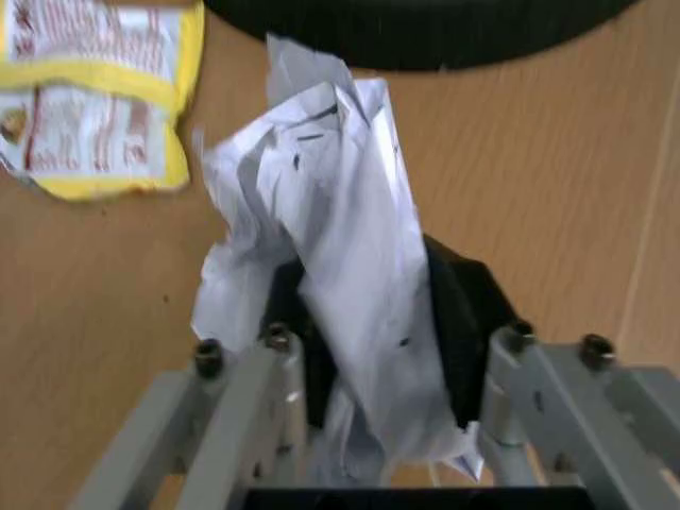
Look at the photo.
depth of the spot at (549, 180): 18.3 centimetres.
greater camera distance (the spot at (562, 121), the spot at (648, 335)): The spot at (562, 121).
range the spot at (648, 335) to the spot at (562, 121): 9.4 centimetres.
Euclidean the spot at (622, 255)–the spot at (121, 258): 25.9 centimetres.
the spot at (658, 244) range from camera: 17.0 centimetres.
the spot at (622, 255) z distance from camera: 16.9 centimetres.
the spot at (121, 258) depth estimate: 18.1 centimetres.
